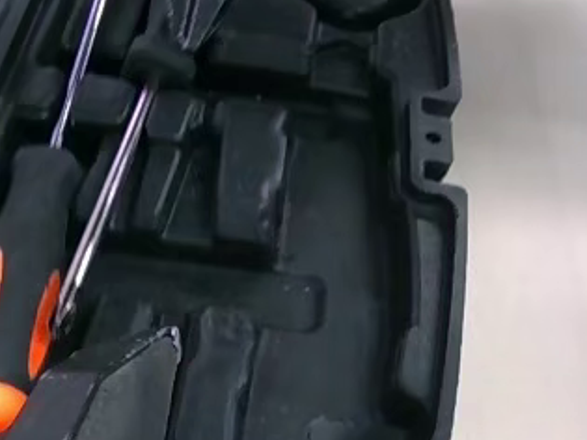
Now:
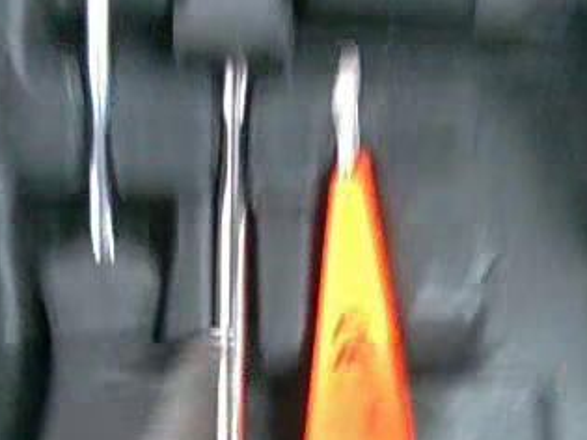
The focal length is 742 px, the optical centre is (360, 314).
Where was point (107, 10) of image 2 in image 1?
[90, 50]
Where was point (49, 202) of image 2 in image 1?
[29, 126]
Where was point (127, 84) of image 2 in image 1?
[90, 80]
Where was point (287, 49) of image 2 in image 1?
[185, 76]
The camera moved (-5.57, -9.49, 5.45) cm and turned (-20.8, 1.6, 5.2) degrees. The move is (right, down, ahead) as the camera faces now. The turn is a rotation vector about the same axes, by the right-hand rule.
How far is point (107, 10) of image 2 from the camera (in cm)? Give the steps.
Match in image 1: (90, 50)
Lens distortion: small
Without the rotation = (90, 50) rotated by (20.8, -1.6, -5.2) degrees = (-42, -286)
Disparity in y = -286 - 10 = -296 px
Pixels from centre = -286 - 314 = -600 px
Depth = (focal length * move down - pixels from centre * move ahead) / disparity = (742 * (-9.49) - (-600) * 5.45) / (-296) = (-7041.58 - (-3270)) / (-296) = -3771.58 / (-296) = 12.7 cm
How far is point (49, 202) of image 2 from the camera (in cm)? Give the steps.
Match in image 1: (29, 126)
Lens distortion: small
Without the rotation = (29, 126) rotated by (20.8, -1.6, -5.2) degrees = (-90, -170)
Disparity in y = -170 - 202 = -372 px
Pixels from centre = -170 - 314 = -484 px
Depth = (focal length * move down - pixels from centre * move ahead) / disparity = (742 * (-9.49) - (-484) * 5.45) / (-372) = (-7041.58 - (-2637.8)) / (-372) = -4403.78 / (-372) = 11.8 cm
